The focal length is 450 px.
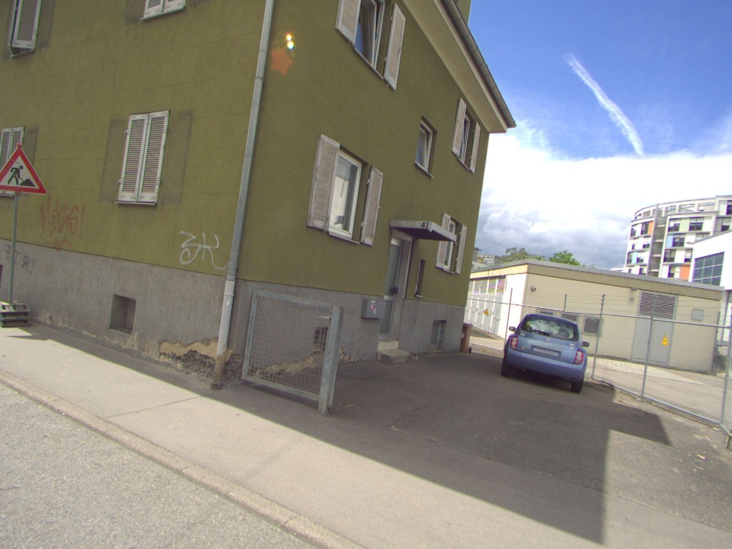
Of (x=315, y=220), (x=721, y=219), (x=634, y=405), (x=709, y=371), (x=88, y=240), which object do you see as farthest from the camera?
(x=721, y=219)

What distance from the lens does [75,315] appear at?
23.5ft

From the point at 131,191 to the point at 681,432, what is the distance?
963cm

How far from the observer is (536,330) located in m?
10.2

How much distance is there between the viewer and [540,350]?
9.85m

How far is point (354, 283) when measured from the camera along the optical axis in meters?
7.78

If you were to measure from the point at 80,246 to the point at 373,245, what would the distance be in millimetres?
4973

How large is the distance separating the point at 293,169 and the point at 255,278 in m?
1.52

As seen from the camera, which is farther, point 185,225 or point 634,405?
point 634,405

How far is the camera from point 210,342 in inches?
223

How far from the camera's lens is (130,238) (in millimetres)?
6658

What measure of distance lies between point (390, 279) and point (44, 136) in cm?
712

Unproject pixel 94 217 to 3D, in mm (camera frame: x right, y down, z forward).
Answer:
(-4420, -890, 7130)

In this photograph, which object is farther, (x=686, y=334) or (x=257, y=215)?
(x=686, y=334)

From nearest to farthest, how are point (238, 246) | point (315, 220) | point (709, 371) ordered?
1. point (238, 246)
2. point (315, 220)
3. point (709, 371)

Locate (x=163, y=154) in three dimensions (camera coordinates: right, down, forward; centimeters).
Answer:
(-293, -166, 639)

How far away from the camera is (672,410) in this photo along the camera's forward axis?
33.4 ft

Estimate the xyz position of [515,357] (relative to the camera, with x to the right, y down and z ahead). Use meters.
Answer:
(3.23, 1.72, 9.95)

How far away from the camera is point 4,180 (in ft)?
23.6

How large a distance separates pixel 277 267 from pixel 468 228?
27.2 ft

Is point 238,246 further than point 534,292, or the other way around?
point 534,292

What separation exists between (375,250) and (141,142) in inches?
166

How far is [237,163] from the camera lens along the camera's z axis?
571 cm
